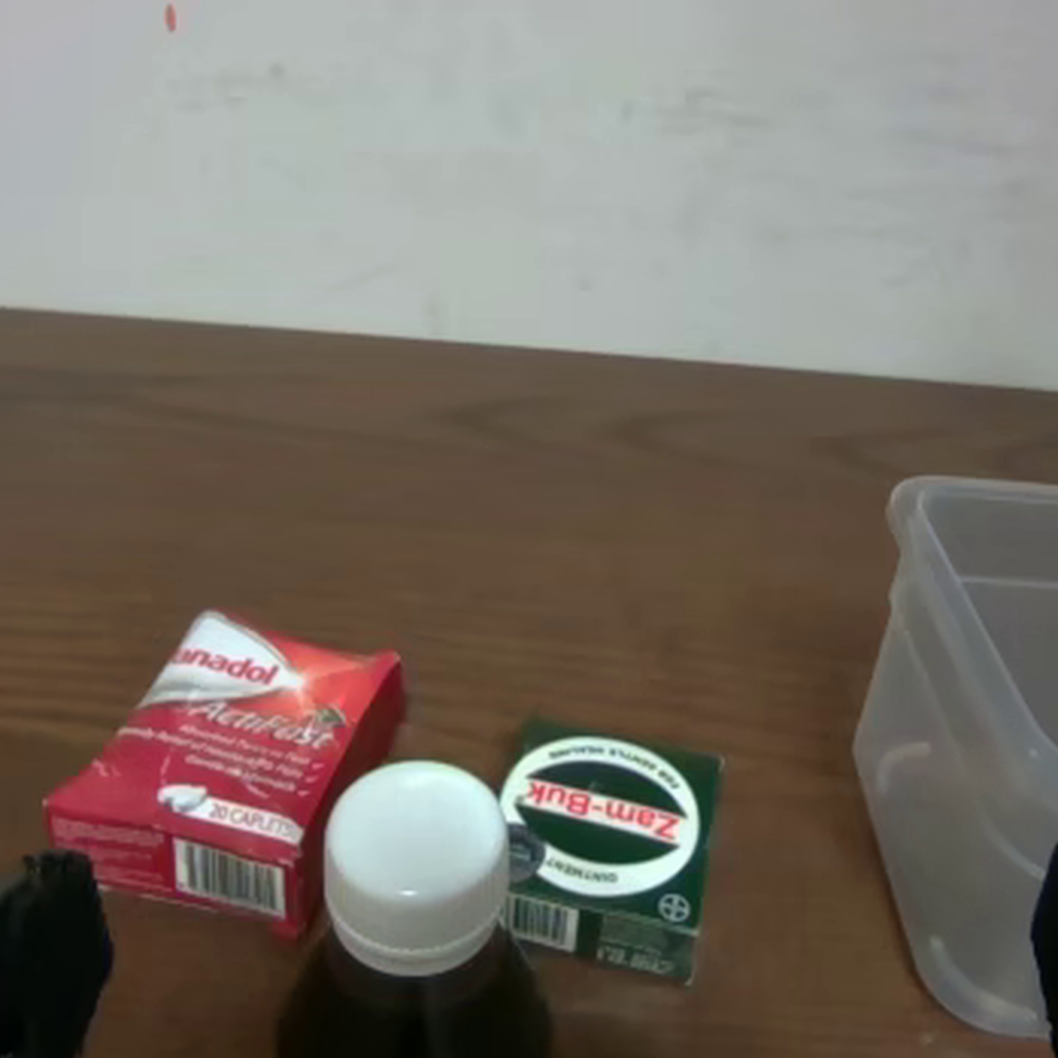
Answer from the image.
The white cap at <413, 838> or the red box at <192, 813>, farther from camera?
the red box
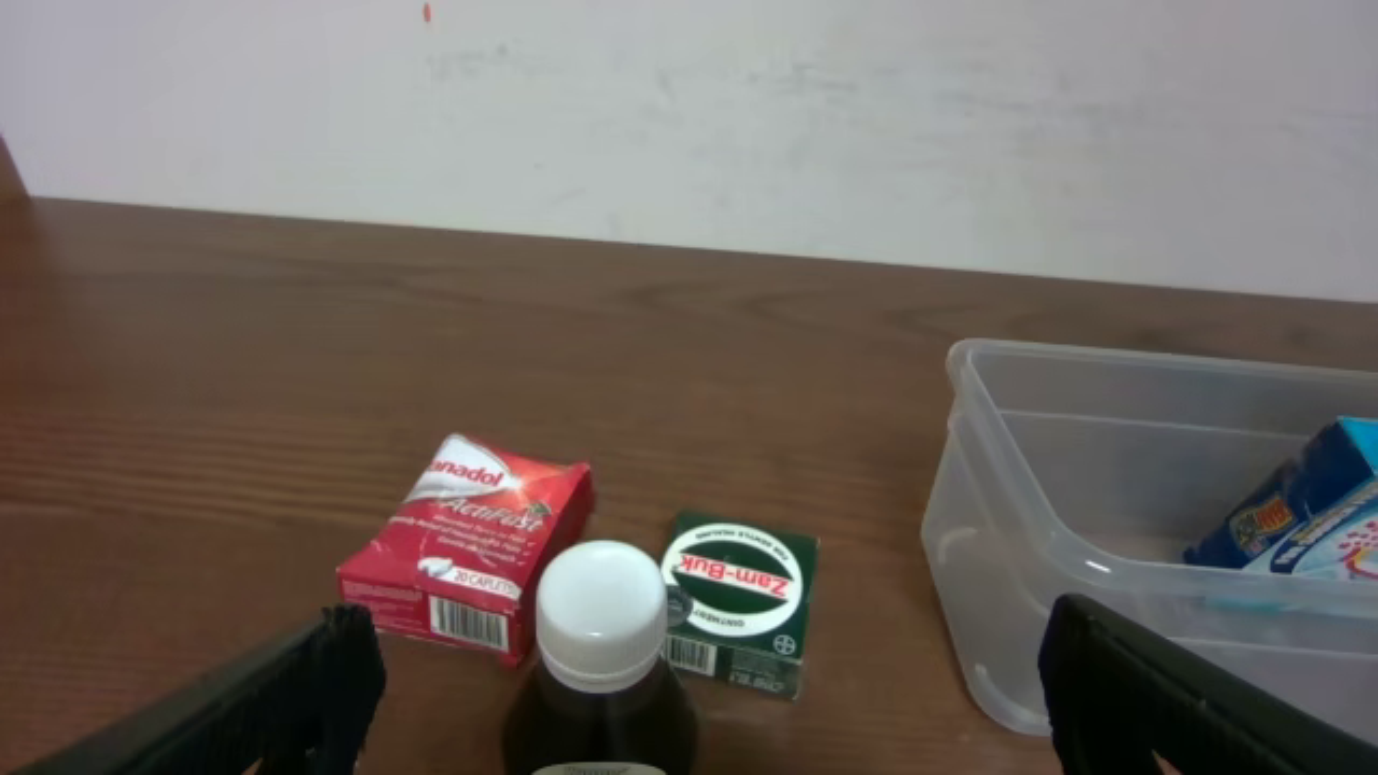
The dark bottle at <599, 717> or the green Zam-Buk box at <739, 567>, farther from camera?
the green Zam-Buk box
